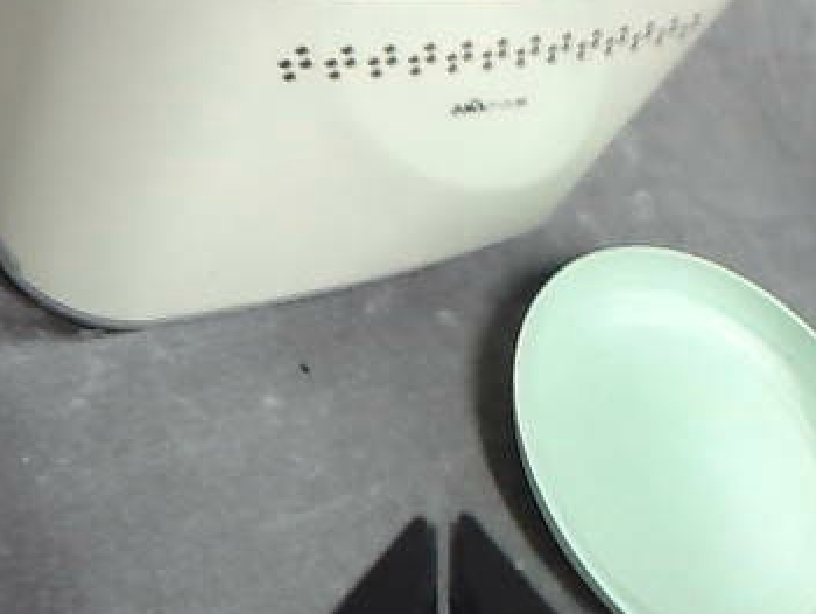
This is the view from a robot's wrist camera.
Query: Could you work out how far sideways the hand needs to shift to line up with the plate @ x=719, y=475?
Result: 11.9 cm right.
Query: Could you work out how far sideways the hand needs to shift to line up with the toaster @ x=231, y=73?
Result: 5.5 cm left.
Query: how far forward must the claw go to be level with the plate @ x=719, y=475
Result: 30.0 cm.
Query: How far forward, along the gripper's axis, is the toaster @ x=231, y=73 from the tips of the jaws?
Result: 16.5 cm.
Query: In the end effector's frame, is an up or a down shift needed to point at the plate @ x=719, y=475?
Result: Down.
